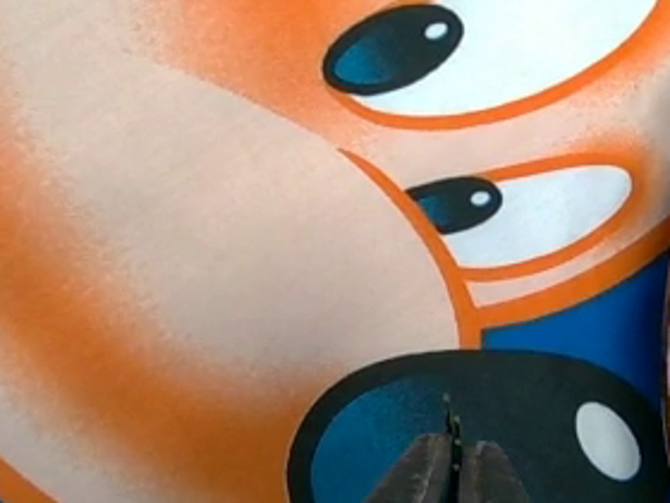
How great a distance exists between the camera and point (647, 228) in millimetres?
215

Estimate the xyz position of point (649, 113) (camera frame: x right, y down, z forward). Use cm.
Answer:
(7.5, -3.3, 21.9)

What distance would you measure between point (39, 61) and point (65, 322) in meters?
0.05

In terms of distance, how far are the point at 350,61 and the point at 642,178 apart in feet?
0.24

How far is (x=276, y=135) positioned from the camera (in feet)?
0.69

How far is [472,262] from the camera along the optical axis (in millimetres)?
212

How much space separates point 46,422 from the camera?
203 mm

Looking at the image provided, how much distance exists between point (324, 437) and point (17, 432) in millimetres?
62

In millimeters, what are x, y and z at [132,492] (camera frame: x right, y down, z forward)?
(-42, 51, 203)

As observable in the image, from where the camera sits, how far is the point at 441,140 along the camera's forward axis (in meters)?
0.21

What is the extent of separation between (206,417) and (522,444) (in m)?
0.07

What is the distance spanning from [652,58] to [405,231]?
0.07 m

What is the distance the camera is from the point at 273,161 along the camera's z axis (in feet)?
0.69

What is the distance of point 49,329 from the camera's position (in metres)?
0.20

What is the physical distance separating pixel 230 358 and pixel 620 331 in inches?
3.51

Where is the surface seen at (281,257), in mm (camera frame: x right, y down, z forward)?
(-11, 2, 209)

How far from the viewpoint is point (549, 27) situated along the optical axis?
8.63 inches

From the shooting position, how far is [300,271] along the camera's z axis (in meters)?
0.21
